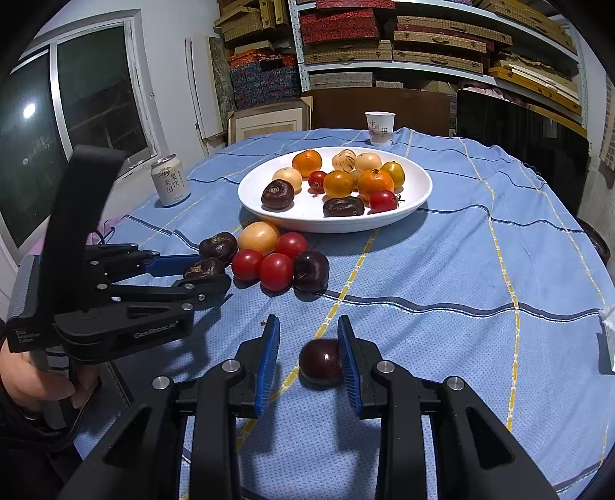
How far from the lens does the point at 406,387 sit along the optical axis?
6.4cm

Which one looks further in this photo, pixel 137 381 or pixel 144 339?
pixel 137 381

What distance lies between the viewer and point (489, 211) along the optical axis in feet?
0.79

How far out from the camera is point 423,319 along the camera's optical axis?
6.21 inches

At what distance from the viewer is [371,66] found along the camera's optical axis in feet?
3.17

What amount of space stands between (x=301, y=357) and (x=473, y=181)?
0.41 m

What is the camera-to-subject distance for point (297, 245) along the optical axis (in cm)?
20.9

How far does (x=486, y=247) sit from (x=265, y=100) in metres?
1.72

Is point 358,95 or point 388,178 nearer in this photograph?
point 388,178

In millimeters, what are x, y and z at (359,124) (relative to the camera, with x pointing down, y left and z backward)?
(-808, -294, -1200)

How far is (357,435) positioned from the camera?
10.4 centimetres

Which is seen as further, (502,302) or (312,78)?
(312,78)

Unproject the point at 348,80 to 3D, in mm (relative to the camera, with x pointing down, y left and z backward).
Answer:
(-1089, -237, -1104)

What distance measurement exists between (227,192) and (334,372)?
0.35 m

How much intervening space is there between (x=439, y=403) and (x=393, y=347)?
0.279ft

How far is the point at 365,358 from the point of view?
84 millimetres

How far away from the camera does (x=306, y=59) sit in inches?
41.49
